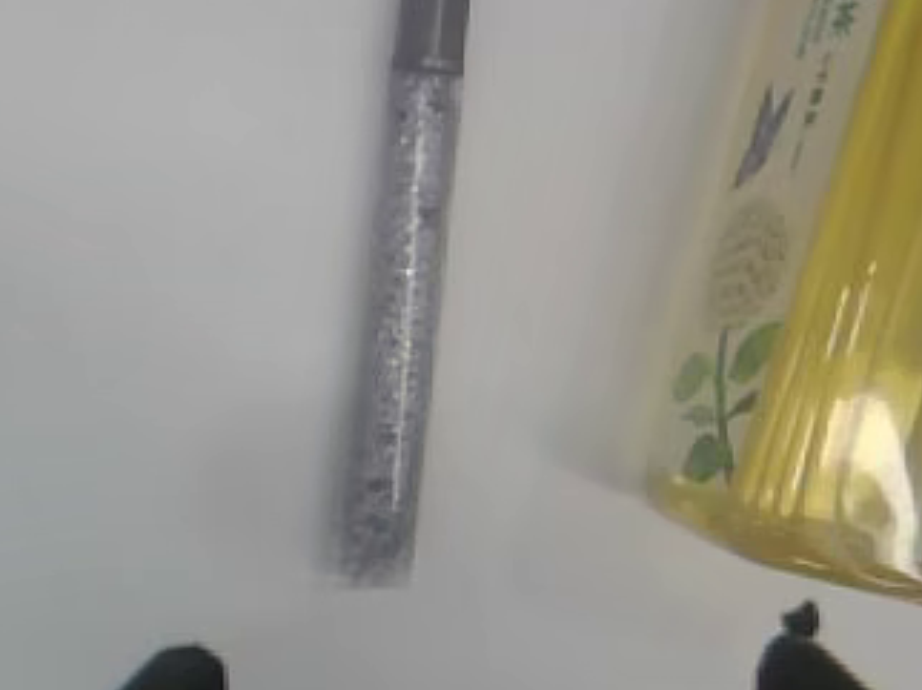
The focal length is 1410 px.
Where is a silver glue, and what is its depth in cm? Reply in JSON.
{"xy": [402, 276], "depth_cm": 25.7}
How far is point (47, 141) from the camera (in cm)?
25.1
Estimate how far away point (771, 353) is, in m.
0.237
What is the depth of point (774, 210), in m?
0.245
